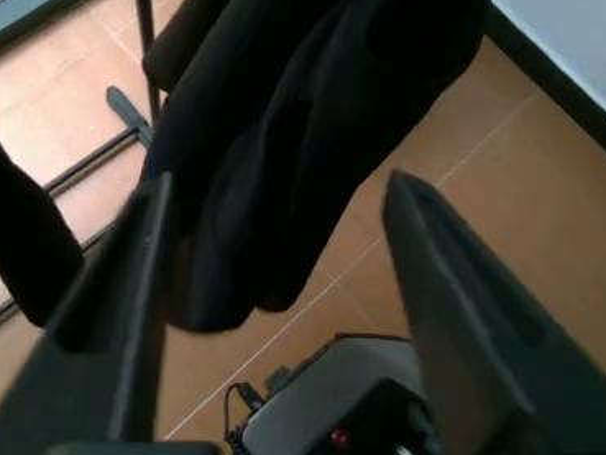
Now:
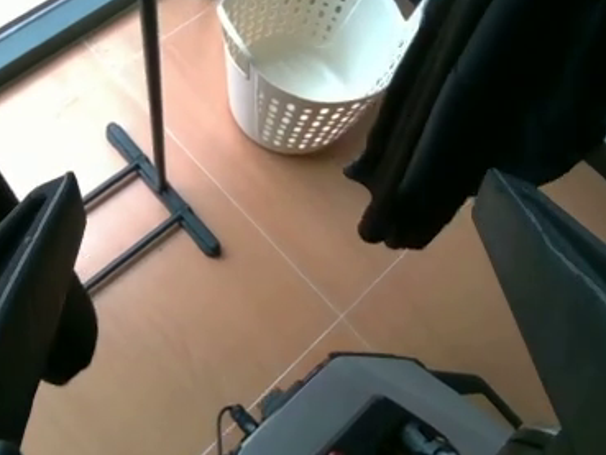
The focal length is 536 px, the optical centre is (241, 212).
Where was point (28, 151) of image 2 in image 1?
[27, 113]
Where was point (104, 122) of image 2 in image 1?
[104, 85]
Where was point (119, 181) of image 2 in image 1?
[117, 144]
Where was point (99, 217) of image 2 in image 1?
[97, 181]
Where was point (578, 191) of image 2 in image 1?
[575, 163]
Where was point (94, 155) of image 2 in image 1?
[92, 117]
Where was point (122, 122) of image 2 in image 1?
[121, 85]
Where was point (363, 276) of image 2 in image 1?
[357, 243]
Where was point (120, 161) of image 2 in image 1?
[119, 125]
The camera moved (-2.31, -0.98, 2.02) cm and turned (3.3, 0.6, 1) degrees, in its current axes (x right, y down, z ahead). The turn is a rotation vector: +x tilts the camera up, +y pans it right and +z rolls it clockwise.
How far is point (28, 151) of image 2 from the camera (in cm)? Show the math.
Same point in image 1: (27, 113)
Lens distortion: small
Corrected for the turn = (27, 113) rotated by (-3.3, -0.6, -1) degrees = (21, 148)
Disparity in x = 21 - 28 = -7 px, too small to triangulate
Estimated depth ~ 129.5 cm
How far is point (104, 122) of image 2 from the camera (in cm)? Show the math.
Same point in image 1: (104, 85)
Lens distortion: small
Corrected for the turn = (104, 85) rotated by (-3.3, -0.6, -1) degrees = (98, 119)
Disparity in x = 98 - 104 = -6 px, too small to triangulate
Estimated depth ~ 136.1 cm
